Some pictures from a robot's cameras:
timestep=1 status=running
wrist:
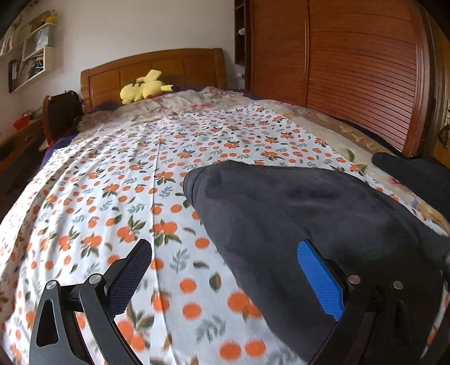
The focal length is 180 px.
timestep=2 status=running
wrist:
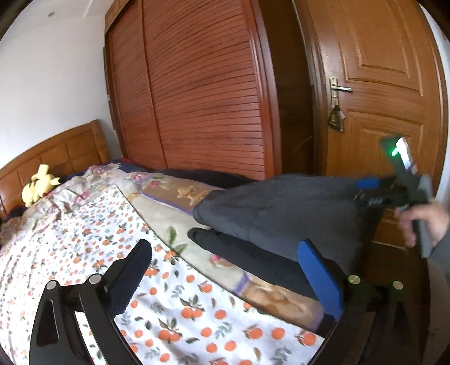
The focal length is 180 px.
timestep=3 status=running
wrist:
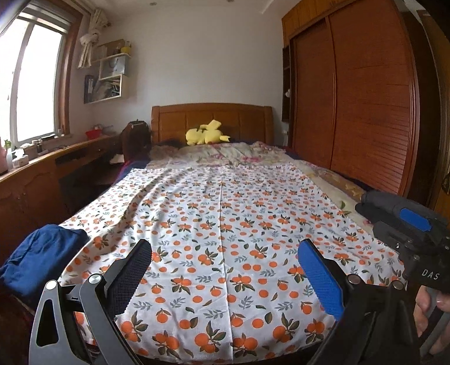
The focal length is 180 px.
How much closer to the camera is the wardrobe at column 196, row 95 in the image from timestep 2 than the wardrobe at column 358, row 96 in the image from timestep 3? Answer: 139mm
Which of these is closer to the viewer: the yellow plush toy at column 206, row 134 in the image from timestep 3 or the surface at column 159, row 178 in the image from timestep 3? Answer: the surface at column 159, row 178 in the image from timestep 3
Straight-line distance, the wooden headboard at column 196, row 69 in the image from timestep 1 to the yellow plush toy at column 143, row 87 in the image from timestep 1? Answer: 583mm
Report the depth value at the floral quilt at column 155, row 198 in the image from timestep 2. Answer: 646mm
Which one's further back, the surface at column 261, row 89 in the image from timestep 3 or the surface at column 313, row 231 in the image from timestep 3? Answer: the surface at column 261, row 89 in the image from timestep 3
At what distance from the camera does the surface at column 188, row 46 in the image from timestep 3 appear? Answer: 1766mm
